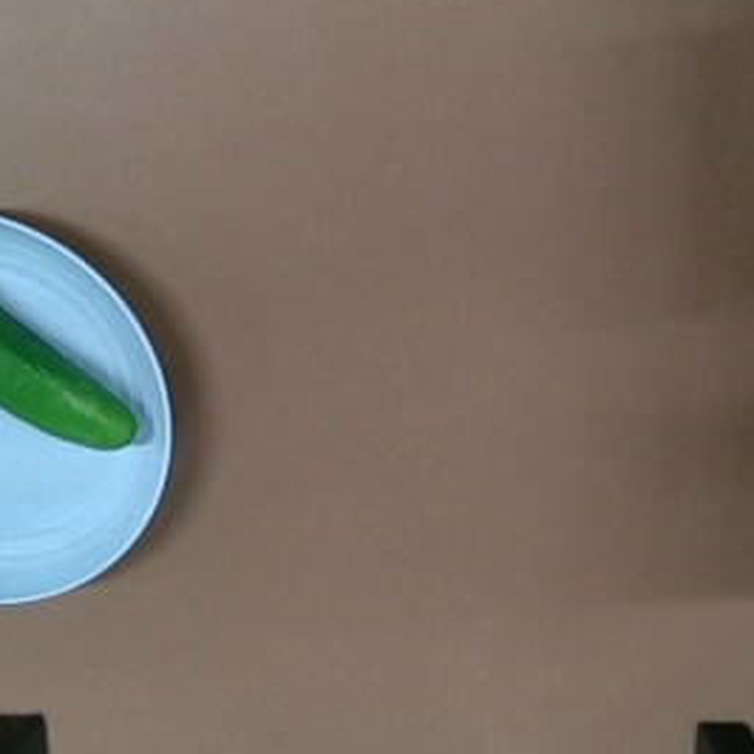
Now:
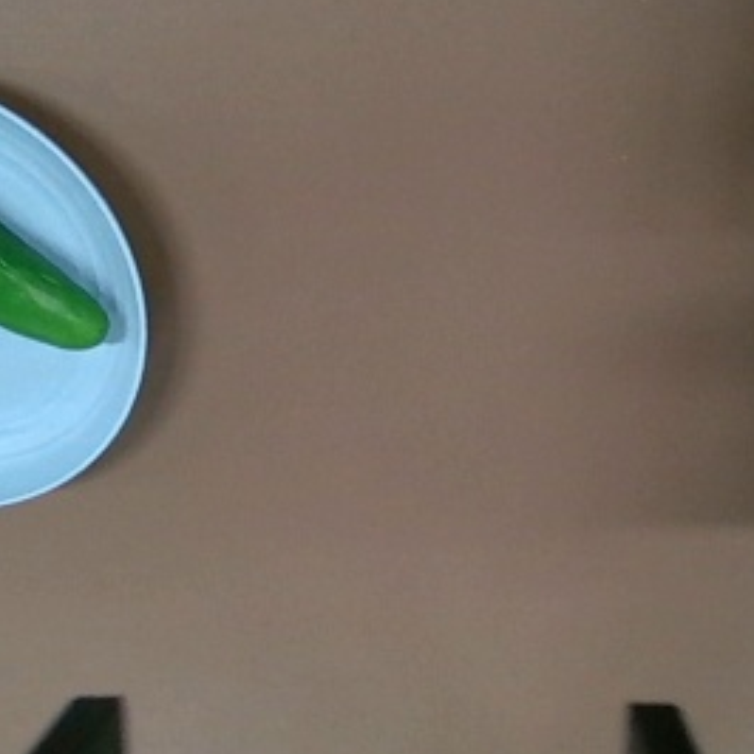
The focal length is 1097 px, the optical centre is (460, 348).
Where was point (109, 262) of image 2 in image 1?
[137, 369]
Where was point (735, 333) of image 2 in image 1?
[707, 413]
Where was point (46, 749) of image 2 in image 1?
on the gripper
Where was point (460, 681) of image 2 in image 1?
out of view
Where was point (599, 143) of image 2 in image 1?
[571, 246]
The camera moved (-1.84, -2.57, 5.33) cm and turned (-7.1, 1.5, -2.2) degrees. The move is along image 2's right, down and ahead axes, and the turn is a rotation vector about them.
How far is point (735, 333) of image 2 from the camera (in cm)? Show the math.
Same point in image 1: (707, 413)
Lens distortion: small
Corrected for the turn = (707, 413) rotated by (7.1, -1.5, 2.2) degrees = (677, 286)
Disparity in x = 677 − 735 = -58 px
Pixels from centre = 677 − 460 = 217 px
Depth = (focal length × move right − pixels from centre × move ahead) / disparity = (1097 × (-1.84) − 217 × 5.33) / (-58) = (-2018.48 − 1156.61) / (-58) = -3175.09 / (-58) = 54.7 cm
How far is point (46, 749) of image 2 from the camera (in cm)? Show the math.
Same point in image 1: it moves with the camera, so can't triangulate
Depth ≈ 12.6 cm
